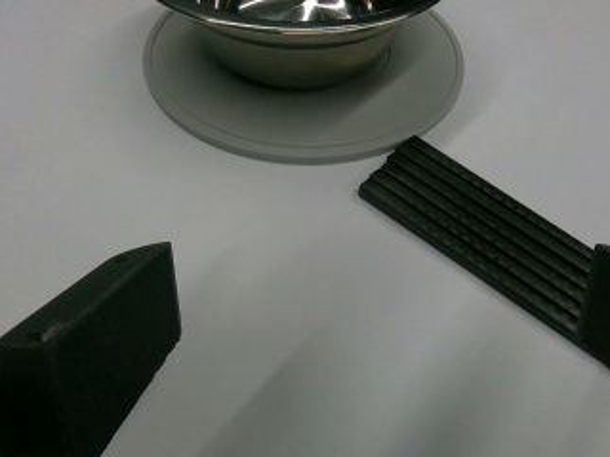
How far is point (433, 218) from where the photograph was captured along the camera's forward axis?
5.87 inches

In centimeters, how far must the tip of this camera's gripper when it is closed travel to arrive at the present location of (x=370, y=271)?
3.1

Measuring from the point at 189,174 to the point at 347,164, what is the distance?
63 mm

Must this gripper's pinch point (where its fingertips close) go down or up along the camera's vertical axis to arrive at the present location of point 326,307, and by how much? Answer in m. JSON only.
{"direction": "down", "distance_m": 0.018}

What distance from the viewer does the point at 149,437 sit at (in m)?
0.117

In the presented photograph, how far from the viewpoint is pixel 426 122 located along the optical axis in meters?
0.178

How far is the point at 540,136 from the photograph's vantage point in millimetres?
179

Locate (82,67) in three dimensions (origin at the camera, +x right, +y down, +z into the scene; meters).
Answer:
(-0.106, -0.077, 0.208)

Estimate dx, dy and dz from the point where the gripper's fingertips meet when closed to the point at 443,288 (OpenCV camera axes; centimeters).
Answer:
(2.8, 1.3, 2.6)

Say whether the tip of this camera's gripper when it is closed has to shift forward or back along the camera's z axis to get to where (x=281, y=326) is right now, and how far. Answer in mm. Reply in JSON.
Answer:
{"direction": "forward", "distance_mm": 21}

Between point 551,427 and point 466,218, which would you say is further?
point 466,218

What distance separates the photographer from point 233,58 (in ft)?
0.571

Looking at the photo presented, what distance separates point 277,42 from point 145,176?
0.237 feet

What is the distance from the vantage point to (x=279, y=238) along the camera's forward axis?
151 millimetres

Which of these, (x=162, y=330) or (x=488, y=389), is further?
(x=488, y=389)

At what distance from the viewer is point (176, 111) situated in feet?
0.598

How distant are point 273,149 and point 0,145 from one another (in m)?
0.111

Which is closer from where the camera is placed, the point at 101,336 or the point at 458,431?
the point at 101,336

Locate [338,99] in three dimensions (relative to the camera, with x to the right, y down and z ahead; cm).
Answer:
(1.5, -5.8, 18.5)

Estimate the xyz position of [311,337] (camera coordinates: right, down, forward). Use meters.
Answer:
(0.002, 0.034, 0.130)

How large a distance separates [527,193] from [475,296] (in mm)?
55

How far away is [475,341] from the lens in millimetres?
128

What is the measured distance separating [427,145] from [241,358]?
0.111m

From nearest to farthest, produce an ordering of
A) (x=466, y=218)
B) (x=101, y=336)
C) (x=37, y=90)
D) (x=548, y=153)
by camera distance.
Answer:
1. (x=101, y=336)
2. (x=466, y=218)
3. (x=548, y=153)
4. (x=37, y=90)

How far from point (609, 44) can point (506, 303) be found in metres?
0.188

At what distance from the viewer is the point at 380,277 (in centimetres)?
14.1

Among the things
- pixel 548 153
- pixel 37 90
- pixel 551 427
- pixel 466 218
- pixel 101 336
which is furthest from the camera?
pixel 37 90
